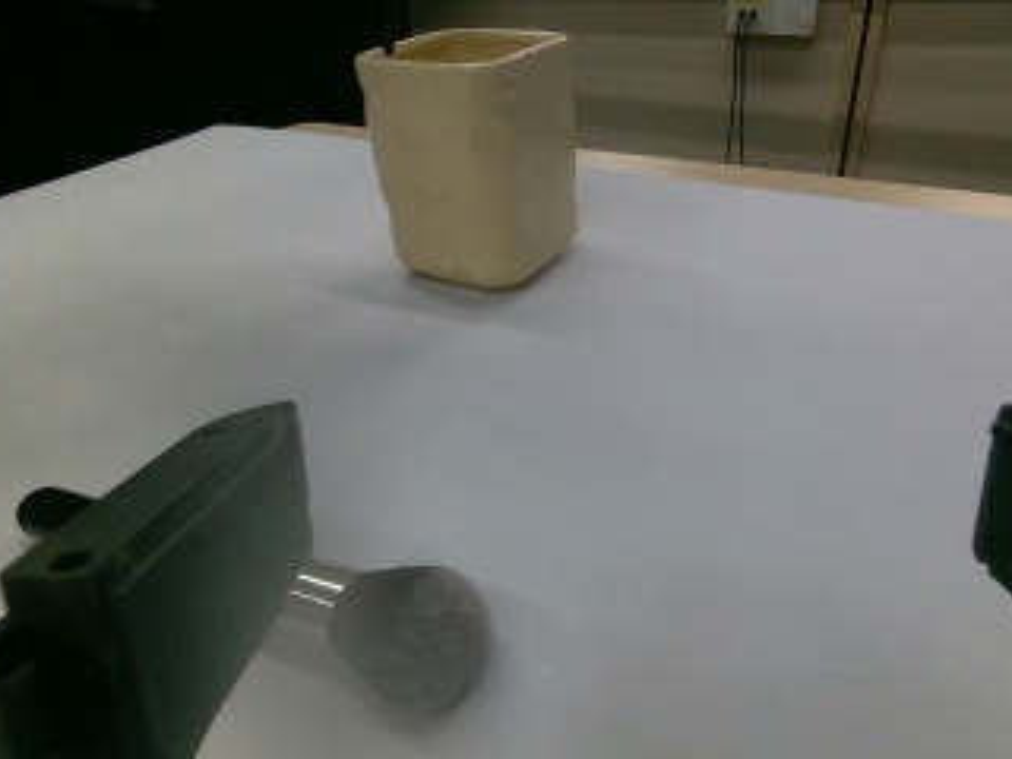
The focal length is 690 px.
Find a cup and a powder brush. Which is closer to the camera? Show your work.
Cup: pixel (472, 150), depth ≈ 29.9 cm
Powder brush: pixel (396, 630), depth ≈ 15.9 cm
Compare the depths: 15.9 < 29.9
Closer: powder brush
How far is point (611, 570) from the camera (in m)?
0.20
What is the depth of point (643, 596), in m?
0.20
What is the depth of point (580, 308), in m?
0.33
